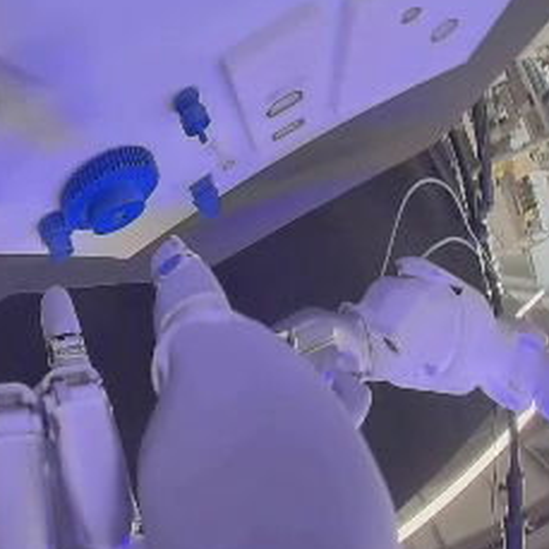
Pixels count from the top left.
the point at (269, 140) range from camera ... 23.8 cm.
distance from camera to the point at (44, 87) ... 9.0 cm.
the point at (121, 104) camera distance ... 12.7 cm.
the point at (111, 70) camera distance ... 10.7 cm.
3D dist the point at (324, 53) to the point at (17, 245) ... 21.0 cm.
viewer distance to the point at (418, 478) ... 130.3 cm.
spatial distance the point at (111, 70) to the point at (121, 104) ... 2.1 cm.
